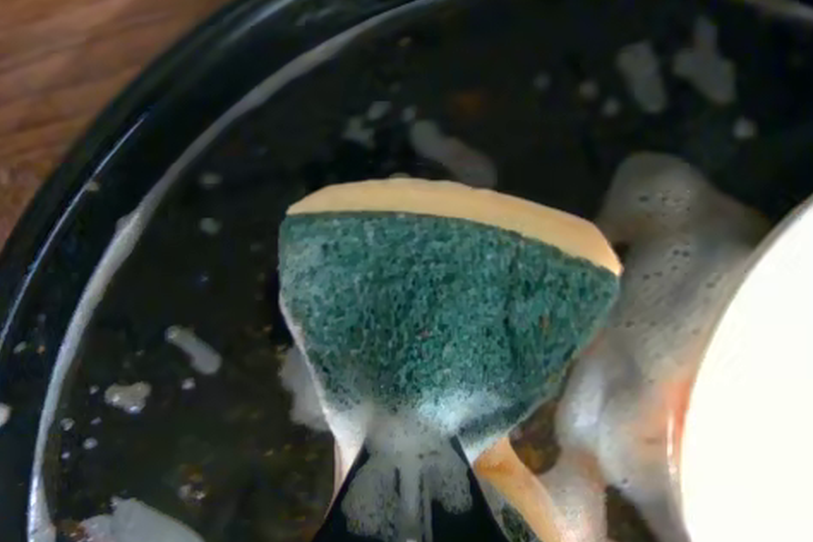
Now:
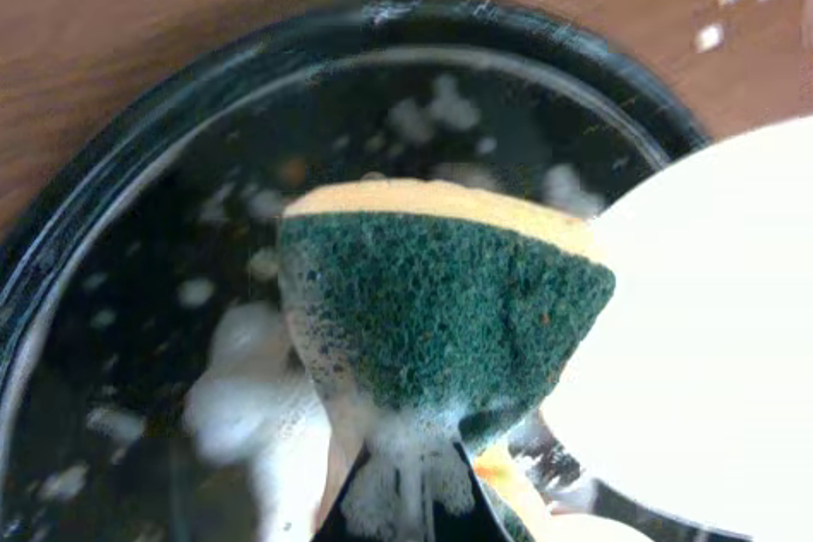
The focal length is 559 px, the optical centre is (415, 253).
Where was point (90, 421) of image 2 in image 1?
[166, 337]
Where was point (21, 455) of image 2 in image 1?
[90, 352]
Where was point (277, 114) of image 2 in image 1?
[466, 26]
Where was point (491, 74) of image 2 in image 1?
[778, 30]
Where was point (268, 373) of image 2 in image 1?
hidden
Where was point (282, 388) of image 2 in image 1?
hidden
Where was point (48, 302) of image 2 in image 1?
[155, 191]
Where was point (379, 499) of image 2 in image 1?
on the gripper
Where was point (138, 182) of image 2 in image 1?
[281, 75]
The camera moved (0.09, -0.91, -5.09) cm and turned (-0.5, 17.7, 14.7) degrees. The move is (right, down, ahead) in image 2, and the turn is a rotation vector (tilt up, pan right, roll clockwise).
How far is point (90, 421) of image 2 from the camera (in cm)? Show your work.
Same point in image 1: (166, 337)
Lens distortion: small
Corrected for the turn = (166, 337) rotated by (0.5, -17.7, -14.7) degrees = (-41, 448)
Parallax in x = -41 − 90 = -131 px
Pixels from centre = -41 − 415 = -456 px
Depth = (focal length × move right − pixels from centre × move ahead) ÷ parallax = (559 × 0.09 − (-456) × (-5.09)) ÷ (-131) = (50.31 − 2321.04) ÷ (-131) = -2270.73 ÷ (-131) = 17.3 cm
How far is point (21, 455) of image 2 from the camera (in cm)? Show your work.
Same point in image 1: (90, 352)
Lens distortion: small
Corrected for the turn = (90, 352) rotated by (0.5, -17.7, -14.7) degrees = (-148, 500)
Parallax in x = -148 − 21 = -169 px
Pixels from centre = -148 − 415 = -563 px
Depth = (focal length × move right − pixels from centre × move ahead) ÷ parallax = (559 × 0.09 − (-563) × (-5.09)) ÷ (-169) = (50.31 − 2865.67) ÷ (-169) = -2815.36 ÷ (-169) = 16.7 cm
